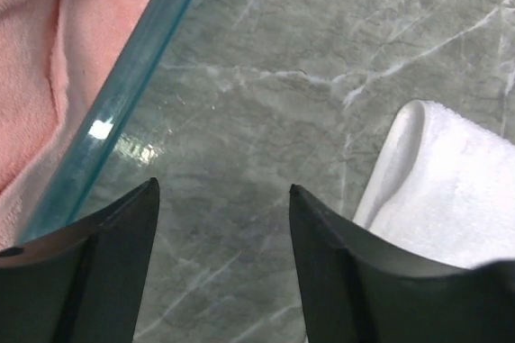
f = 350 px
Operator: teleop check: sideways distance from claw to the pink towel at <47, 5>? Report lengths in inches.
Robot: 3.5in left to line up with the pink towel at <47, 5>.
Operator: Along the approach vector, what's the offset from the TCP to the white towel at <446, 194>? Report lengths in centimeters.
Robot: About 6.1cm.
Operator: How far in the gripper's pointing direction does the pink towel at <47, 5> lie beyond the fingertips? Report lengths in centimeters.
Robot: 8.0cm in the pointing direction.
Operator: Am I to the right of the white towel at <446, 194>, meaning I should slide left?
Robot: No
